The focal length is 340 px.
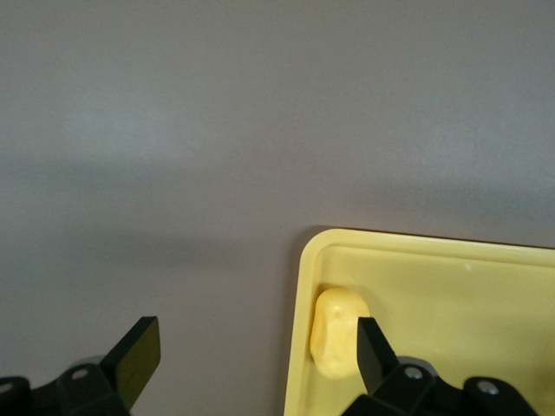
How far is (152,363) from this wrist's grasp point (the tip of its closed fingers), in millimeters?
49

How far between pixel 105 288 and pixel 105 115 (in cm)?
18.2

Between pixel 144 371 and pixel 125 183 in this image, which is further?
pixel 125 183

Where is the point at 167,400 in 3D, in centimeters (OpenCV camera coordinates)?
(-12.7, 21.3, 37.5)

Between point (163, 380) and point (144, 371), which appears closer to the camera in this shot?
point (144, 371)

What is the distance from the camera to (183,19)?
31.7 cm

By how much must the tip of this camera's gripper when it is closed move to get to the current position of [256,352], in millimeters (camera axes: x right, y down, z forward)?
(-15, 89, 196)

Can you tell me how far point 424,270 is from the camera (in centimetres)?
33.7

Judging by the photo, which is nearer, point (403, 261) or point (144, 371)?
point (144, 371)

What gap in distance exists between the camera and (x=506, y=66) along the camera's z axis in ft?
1.002

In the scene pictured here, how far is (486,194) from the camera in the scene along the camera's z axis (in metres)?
0.321

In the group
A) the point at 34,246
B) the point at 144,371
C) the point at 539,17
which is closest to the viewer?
the point at 144,371

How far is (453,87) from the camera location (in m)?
0.310

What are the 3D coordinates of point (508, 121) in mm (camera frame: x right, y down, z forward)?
(214, -84, 312)

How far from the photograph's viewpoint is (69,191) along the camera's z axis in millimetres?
350

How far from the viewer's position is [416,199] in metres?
0.324

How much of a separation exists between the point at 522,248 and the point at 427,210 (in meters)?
0.099

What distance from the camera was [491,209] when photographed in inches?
12.71

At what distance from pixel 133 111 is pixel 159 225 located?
0.118 metres

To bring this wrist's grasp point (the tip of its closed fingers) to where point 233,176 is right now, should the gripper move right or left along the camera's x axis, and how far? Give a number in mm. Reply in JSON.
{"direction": "left", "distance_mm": 36}

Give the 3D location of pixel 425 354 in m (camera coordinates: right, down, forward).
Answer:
(0.152, 0.150, 0.349)

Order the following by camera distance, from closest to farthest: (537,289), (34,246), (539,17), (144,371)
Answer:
(144,371)
(539,17)
(537,289)
(34,246)

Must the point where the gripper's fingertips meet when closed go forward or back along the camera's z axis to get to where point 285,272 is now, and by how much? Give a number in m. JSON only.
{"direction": "forward", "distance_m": 0.181}

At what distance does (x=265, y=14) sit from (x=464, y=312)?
1.155 feet

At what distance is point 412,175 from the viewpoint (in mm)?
321

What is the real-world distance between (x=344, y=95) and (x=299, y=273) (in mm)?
177

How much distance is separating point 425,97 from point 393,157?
0.204 feet
